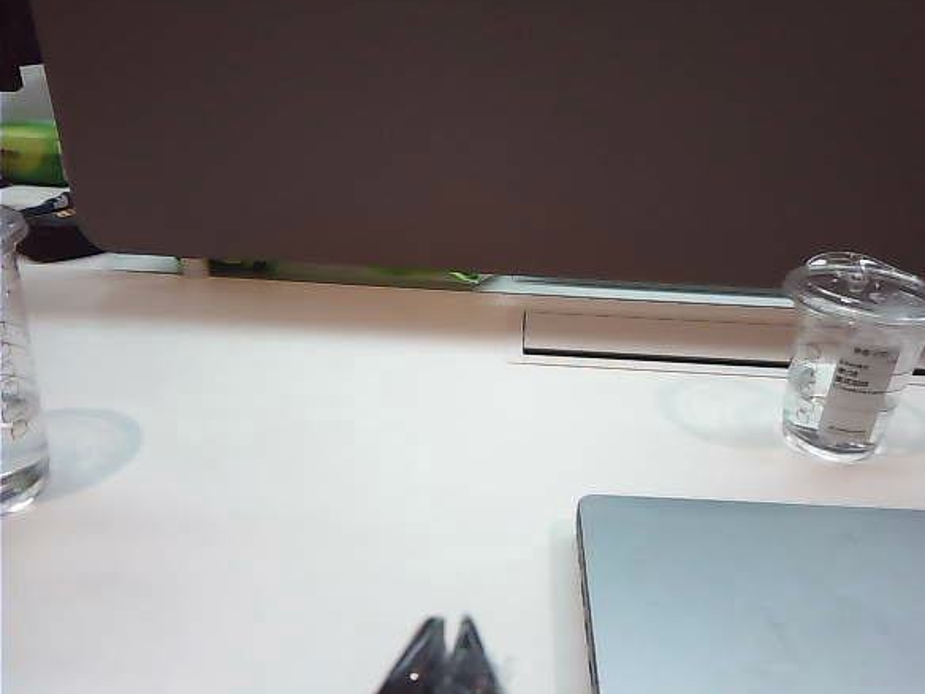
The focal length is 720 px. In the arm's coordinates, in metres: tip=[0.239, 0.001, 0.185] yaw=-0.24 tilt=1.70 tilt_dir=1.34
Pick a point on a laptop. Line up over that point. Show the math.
Laptop: pixel (794, 610)
Spot straight below the gripper: below the picture
Error right in the picture ≈ 0.130 m
Error up in the picture ≈ 0.174 m
Picture right, in the arm's axes = (cos(yaw), sin(yaw)) = (cos(-0.24), sin(-0.24)) = (0.971, -0.238)
Picture up, in the arm's axes = (-sin(yaw), cos(yaw)) = (0.238, 0.971)
Move = error right · picture right + error up · picture up = 0.130 · (0.971, -0.238) + 0.174 · (0.238, 0.971) = (0.168, 0.138) m
Target = tip + move = (0.239, 0.001) + (0.168, 0.138) = (0.407, 0.139) m
Length of the move = √(0.168² + 0.138²) = 0.217 m
Lined up already (within 0.02 m)? 0.217 ≥ 0.02, so no
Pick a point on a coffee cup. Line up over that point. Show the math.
Coffee cup: pixel (856, 376)
Spot straight below the gripper: below the picture
Error right in the picture ≈ 0.207 m
Error up in the picture ≈ 0.316 m
Picture right, in the arm's axes = (cos(yaw), sin(yaw)) = (cos(-0.24), sin(-0.24)) = (0.971, -0.238)
Picture up, in the arm's axes = (-sin(yaw), cos(yaw)) = (0.238, 0.971)
Move = error right · picture right + error up · picture up = 0.207 · (0.971, -0.238) + 0.316 · (0.238, 0.971) = (0.276, 0.258) m
Target = tip + move = (0.239, 0.001) + (0.276, 0.258) = (0.515, 0.259) m
Length of the move = √(0.276² + 0.258²) = 0.378 m
Lined up already (within 0.02 m)? 0.378 ≥ 0.02, so no
